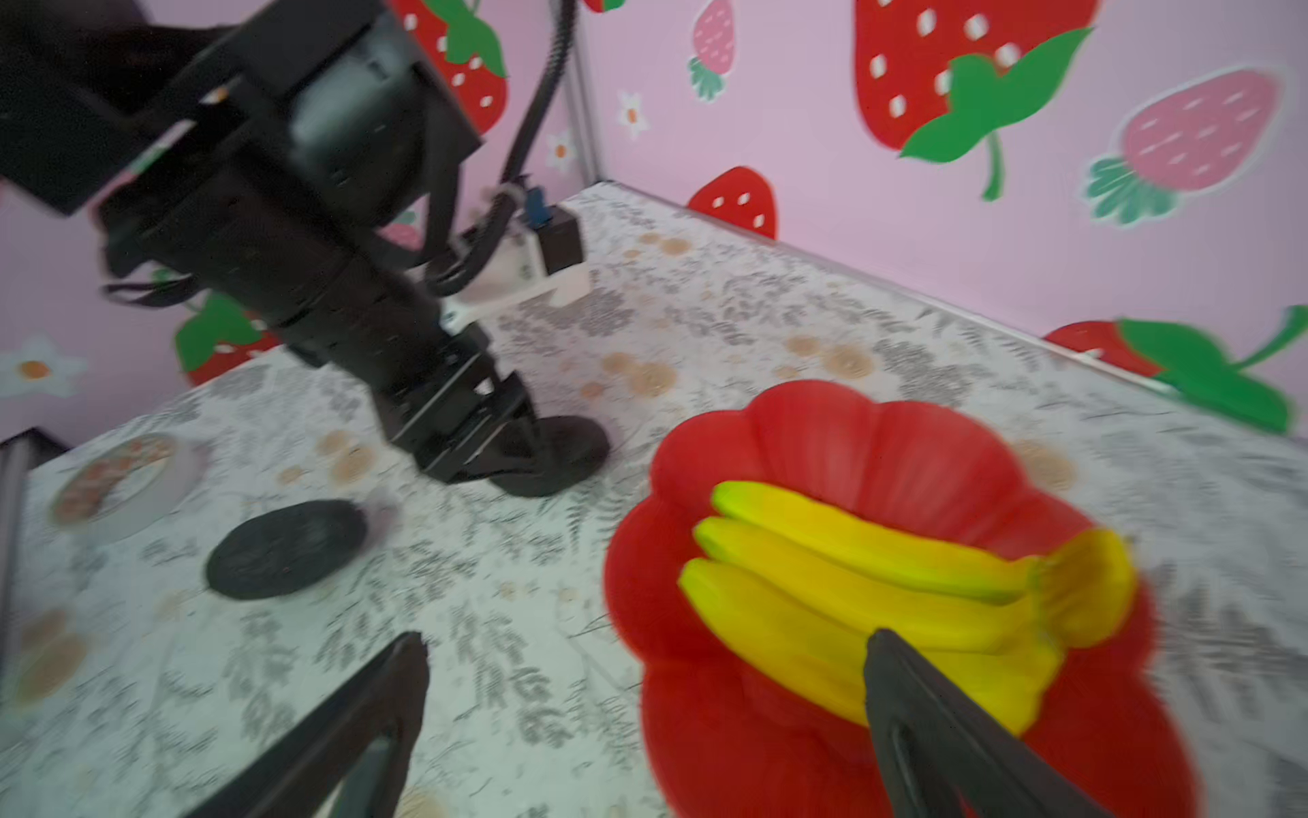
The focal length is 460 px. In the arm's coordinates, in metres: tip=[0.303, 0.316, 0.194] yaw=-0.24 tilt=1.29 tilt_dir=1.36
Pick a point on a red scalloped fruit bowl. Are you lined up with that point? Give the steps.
Red scalloped fruit bowl: at (746, 751)
Going straight down, the gripper lands at: (675, 784)
Error right in the picture ≈ 0.031 m
Error up in the picture ≈ 0.015 m
Picture right, in the arm's axes = (cos(yaw), sin(yaw)) = (cos(-0.24), sin(-0.24)) = (0.971, -0.238)
Picture up, in the arm's axes = (-sin(yaw), cos(yaw)) = (0.238, 0.971)
Move = error right * picture right + error up * picture up = 0.031 * (0.971, -0.238) + 0.015 * (0.238, 0.971) = (0.034, 0.007) m
Target = tip + move = (0.303, 0.316) + (0.034, 0.007) = (0.337, 0.323) m
Distance to move = sqrt(0.034^2 + 0.007^2) = 0.035 m
Lined up (within 0.02 m)? 0.035 >= 0.02, so no
